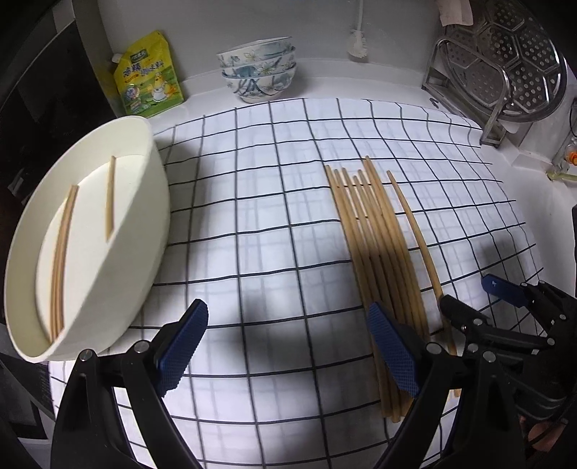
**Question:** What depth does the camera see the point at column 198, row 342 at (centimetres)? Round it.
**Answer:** 9 centimetres

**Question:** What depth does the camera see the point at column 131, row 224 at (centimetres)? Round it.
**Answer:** 11 centimetres

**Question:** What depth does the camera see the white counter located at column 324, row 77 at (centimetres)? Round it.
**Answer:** 35 centimetres

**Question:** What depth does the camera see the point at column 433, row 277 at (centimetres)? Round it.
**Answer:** 16 centimetres

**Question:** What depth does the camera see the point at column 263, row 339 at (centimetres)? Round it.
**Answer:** 15 centimetres

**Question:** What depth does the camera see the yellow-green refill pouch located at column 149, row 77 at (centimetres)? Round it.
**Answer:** 27 centimetres

